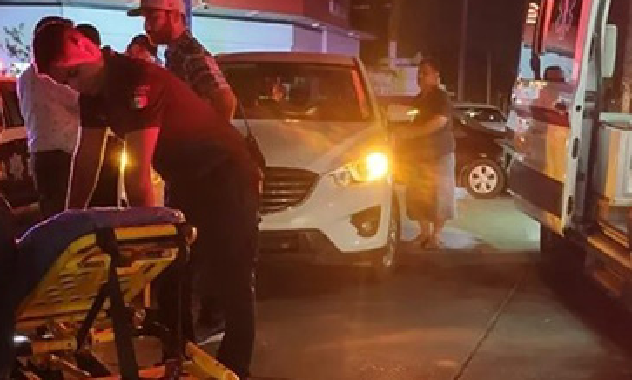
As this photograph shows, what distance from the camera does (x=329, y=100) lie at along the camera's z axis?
7734mm

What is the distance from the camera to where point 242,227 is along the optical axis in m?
4.34

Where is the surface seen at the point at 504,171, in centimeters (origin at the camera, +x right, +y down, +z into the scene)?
(259, -25, 1313)

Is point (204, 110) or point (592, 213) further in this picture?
point (592, 213)

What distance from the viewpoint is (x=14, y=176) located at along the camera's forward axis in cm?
769

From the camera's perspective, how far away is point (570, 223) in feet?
21.8

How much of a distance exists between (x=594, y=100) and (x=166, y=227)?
3.96 metres

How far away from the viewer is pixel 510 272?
7868 mm

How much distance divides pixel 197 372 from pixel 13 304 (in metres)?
0.96

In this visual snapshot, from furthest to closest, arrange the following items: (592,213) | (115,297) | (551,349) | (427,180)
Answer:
1. (427,180)
2. (592,213)
3. (551,349)
4. (115,297)

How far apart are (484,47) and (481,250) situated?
3938cm

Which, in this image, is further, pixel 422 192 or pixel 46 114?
pixel 422 192

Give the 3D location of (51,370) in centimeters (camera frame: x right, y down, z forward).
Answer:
(-110, 75, 414)

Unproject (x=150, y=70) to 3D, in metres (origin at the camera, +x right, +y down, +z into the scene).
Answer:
(-0.68, -0.49, 4.06)

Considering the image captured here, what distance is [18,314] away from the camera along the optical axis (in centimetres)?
360

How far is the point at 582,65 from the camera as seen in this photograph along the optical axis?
6.43 m

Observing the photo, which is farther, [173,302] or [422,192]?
[422,192]

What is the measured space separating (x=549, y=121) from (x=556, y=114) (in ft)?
0.70

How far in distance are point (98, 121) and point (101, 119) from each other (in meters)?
0.02

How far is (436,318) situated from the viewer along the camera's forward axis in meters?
6.34

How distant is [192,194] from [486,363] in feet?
6.61

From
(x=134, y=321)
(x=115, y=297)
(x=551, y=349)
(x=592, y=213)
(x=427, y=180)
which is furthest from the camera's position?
(x=427, y=180)

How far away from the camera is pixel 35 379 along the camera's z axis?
3773mm
